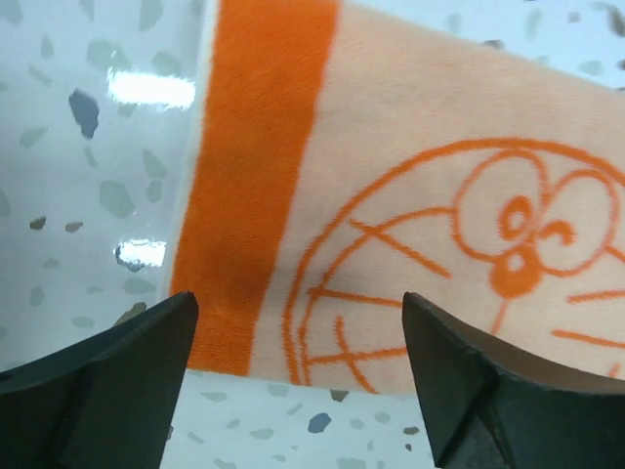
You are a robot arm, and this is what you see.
To reach the towel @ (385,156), the hand has to go right.
Moving straight along its axis, the tool tip reaches the level of the towel after 3 inches.
